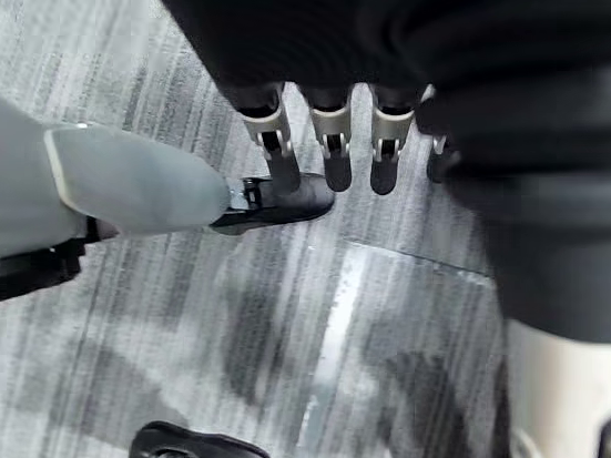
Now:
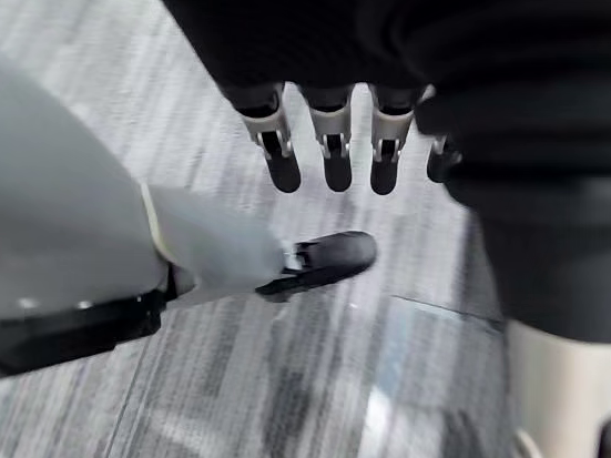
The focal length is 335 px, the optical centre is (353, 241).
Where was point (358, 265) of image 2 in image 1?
[313, 208]
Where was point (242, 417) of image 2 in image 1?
[203, 350]
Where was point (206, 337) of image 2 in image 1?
[162, 276]
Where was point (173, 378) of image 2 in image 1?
[131, 315]
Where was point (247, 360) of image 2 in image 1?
[206, 299]
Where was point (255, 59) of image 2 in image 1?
on the gripper
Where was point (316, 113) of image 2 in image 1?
on the gripper
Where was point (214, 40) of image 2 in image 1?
on the gripper
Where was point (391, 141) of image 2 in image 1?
on the gripper
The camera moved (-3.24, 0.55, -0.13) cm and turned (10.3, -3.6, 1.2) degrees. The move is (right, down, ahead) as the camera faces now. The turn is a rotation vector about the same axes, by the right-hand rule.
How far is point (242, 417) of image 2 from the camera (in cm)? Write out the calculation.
Match in image 1: (203, 350)
Lens distortion: small
Corrected for the turn = (203, 350) rotated by (-10.3, 3.6, -1.2) degrees = (220, 421)
Parallax in x = 220 − 242 = -22 px
Pixels from centre = 220 − 353 = -133 px
Depth = (focal length × move right − pixels from centre × move ahead) / parallax = (335 × (-3.24) − (-133) × (-0.13)) / (-22) = (-1085.4 − 17.29) / (-22) = -1102.69 / (-22) = 50.1 cm
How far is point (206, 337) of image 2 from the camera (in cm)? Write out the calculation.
Match in image 1: (162, 276)
Lens distortion: small
Corrected for the turn = (162, 276) rotated by (-10.3, 3.6, -1.2) degrees = (184, 340)
Parallax in x = 184 − 206 = -22 px
Pixels from centre = 184 − 353 = -169 px
Depth = (focal length × move right − pixels from centre × move ahead) / parallax = (335 × (-3.24) − (-169) × (-0.13)) / (-22) = (-1085.4 − 21.97) / (-22) = -1107.37 / (-22) = 50.3 cm
